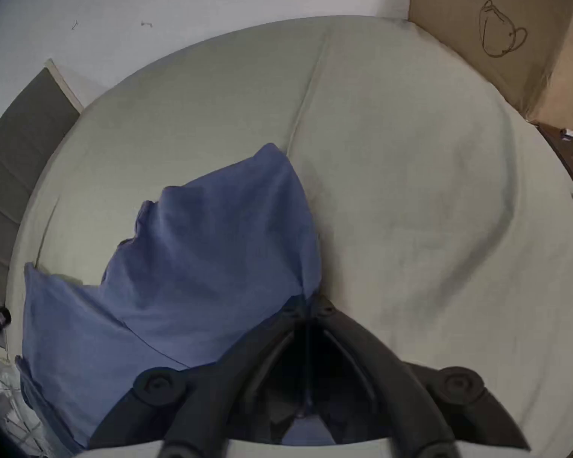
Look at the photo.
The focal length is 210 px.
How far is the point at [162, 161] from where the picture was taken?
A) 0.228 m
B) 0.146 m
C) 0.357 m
A) 0.228 m
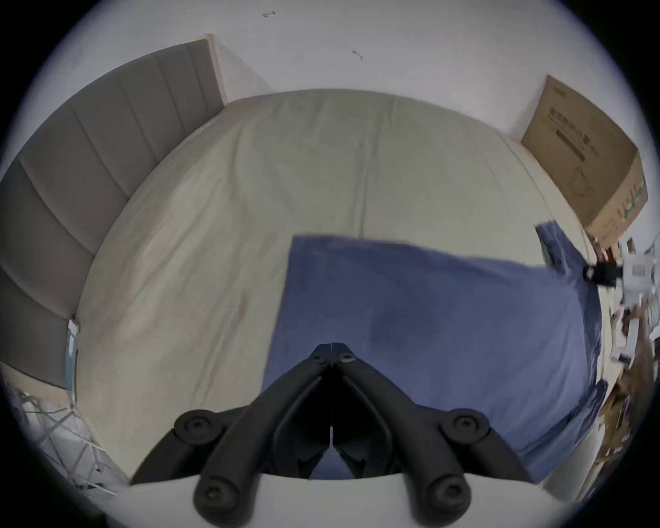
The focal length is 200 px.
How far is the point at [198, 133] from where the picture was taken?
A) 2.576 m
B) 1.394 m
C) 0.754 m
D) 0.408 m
D) 0.408 m
